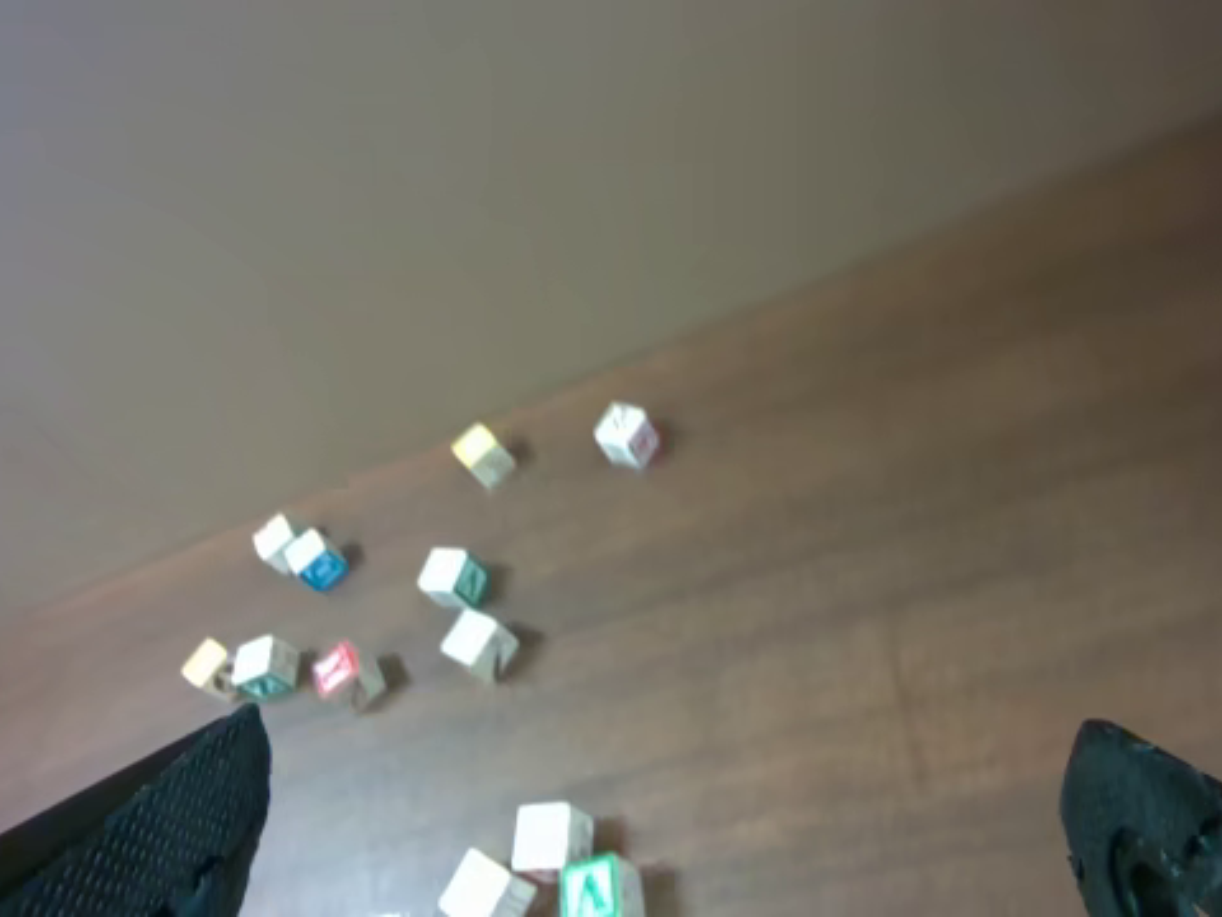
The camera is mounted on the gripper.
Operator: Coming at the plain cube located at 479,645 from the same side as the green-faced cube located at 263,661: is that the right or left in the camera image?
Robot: left
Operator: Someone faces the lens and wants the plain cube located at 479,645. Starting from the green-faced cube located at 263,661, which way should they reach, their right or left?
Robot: left
